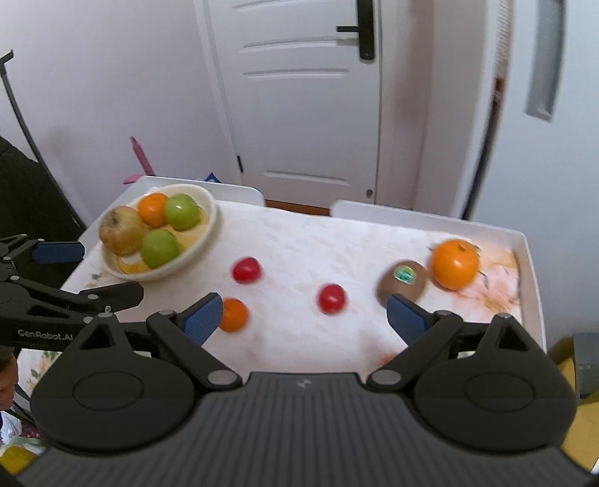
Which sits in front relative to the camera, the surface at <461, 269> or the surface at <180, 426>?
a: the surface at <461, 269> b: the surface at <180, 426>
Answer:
b
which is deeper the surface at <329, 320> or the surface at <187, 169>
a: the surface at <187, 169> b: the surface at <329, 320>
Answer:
a
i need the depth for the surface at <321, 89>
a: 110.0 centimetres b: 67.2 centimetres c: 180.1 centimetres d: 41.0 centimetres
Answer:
a
